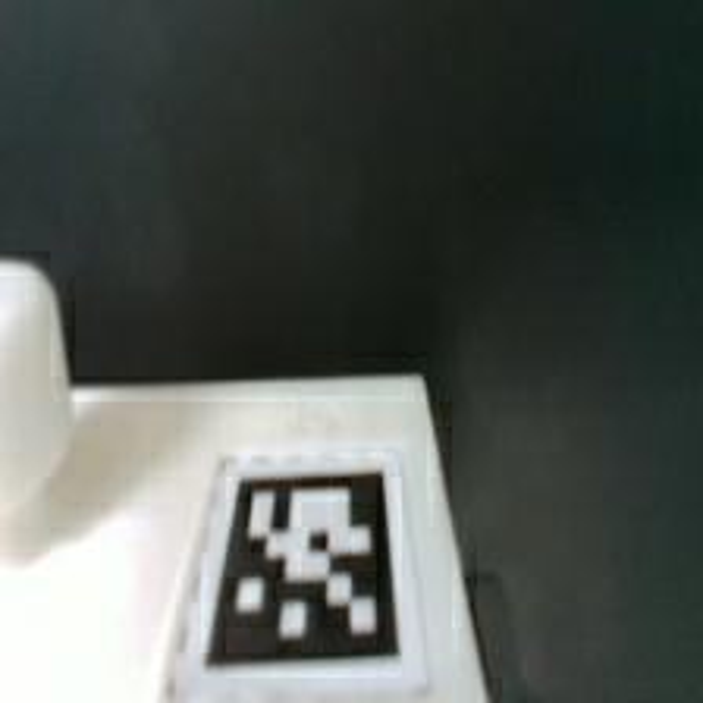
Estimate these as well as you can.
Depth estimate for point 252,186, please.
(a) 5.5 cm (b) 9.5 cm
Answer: b
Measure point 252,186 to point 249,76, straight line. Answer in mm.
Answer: 11 mm
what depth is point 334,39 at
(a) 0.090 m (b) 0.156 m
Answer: a
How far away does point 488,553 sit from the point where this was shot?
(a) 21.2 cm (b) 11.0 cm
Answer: b
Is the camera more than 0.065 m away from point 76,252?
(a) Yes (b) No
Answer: a
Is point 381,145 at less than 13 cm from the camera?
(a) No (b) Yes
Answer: b
